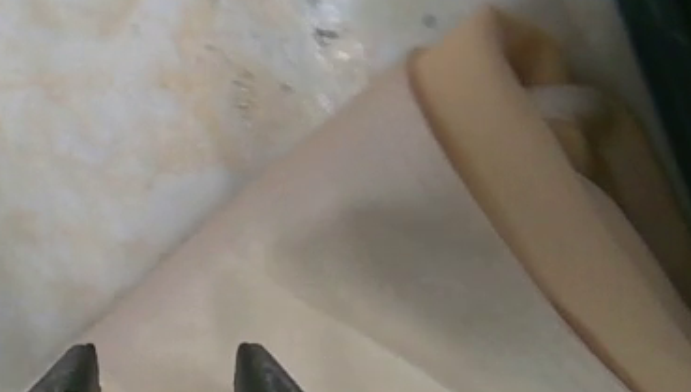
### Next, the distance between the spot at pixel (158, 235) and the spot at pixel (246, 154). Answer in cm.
About 4.5 cm.

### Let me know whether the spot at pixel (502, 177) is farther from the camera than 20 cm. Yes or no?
No.

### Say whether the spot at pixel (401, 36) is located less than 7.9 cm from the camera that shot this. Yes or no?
No.

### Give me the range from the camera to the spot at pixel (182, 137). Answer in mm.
About 209 mm.

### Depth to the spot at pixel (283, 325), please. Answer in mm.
About 180 mm.

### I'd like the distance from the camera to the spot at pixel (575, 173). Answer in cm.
About 13.9 cm.

